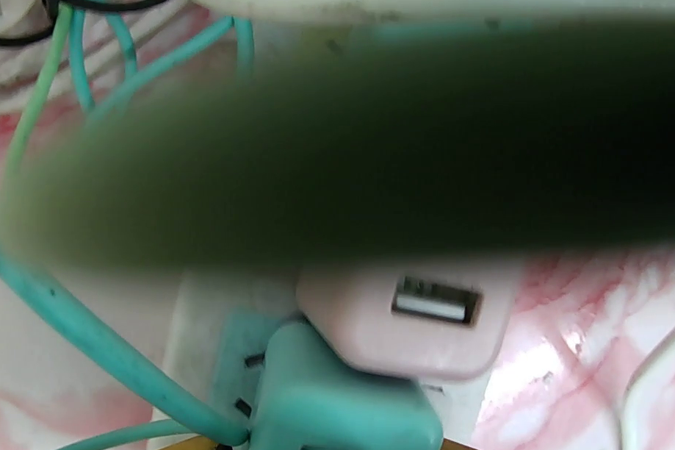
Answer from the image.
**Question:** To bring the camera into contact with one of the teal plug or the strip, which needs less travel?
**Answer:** the teal plug

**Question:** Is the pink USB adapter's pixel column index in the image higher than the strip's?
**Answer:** yes

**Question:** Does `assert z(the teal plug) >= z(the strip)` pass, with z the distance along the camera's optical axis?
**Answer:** no

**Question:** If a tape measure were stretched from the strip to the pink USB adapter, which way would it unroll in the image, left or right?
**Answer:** right

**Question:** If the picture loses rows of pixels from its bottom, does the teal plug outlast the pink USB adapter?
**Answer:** no

